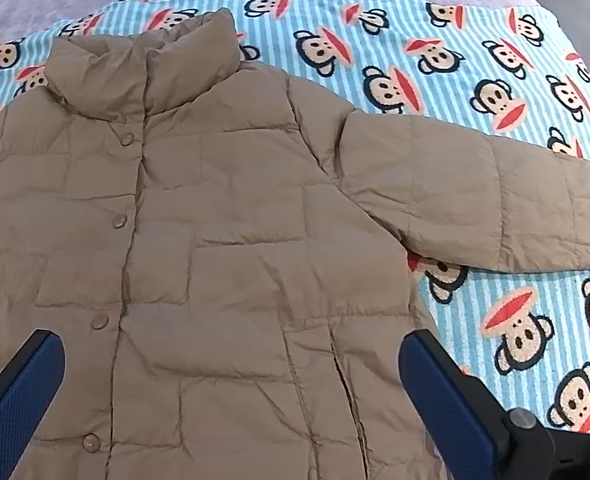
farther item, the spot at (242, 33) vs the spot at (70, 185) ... The spot at (242, 33).
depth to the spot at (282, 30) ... 0.490 m.
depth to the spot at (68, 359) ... 0.297 m.
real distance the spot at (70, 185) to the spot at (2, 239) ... 0.097 m.
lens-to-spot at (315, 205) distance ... 0.364 m.
